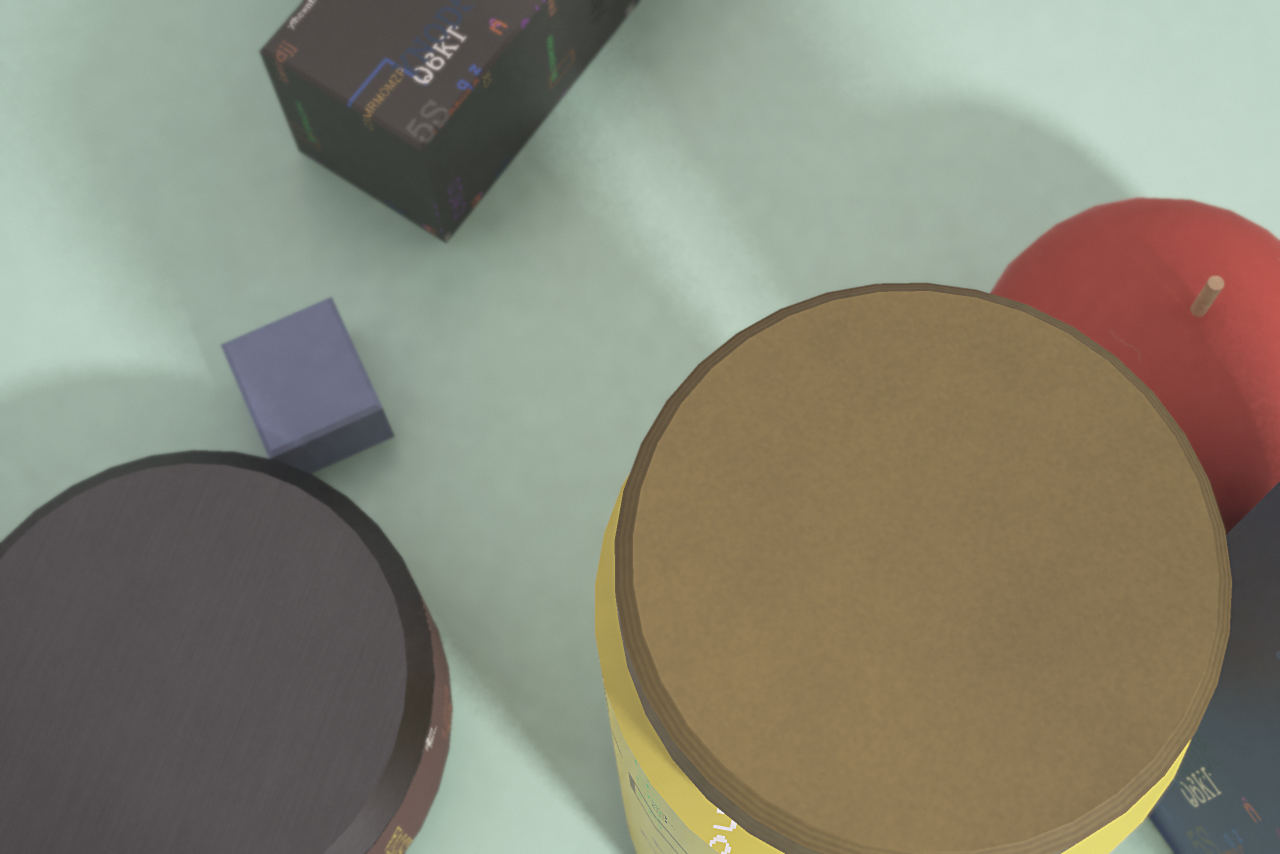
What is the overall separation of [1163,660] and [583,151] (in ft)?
0.697

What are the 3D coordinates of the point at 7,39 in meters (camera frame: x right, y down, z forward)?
(-0.136, -0.083, 0.379)

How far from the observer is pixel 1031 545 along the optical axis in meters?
0.187

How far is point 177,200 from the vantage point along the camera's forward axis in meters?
0.365

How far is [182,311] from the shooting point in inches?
14.01

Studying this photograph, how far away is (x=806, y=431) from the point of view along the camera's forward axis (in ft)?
0.629

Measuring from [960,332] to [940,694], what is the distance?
41mm

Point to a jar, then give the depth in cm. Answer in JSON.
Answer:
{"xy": [908, 588], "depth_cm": 18.5}

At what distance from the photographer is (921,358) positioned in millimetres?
195

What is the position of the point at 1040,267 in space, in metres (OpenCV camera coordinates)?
(0.068, -0.027, 0.302)

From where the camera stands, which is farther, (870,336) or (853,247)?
(853,247)

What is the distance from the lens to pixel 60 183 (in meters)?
0.367

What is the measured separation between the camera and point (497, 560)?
0.336 m

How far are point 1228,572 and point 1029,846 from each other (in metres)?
0.037

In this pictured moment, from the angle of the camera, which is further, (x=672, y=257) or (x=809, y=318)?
(x=672, y=257)

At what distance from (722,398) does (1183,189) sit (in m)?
0.202

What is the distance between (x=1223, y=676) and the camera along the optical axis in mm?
254

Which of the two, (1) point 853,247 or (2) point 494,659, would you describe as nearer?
(2) point 494,659
